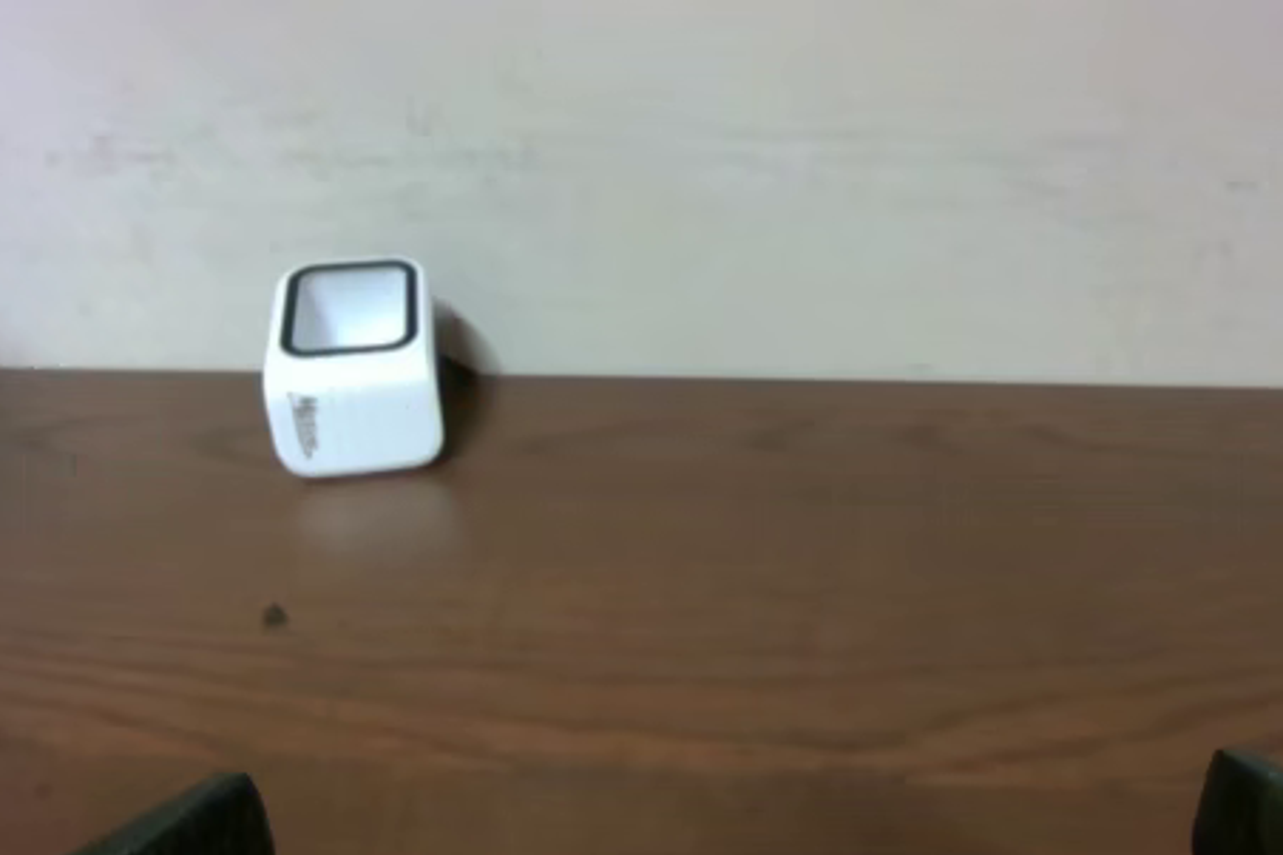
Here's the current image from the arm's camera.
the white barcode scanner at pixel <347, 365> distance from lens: 469 millimetres
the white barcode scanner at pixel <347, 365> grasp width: 85 millimetres
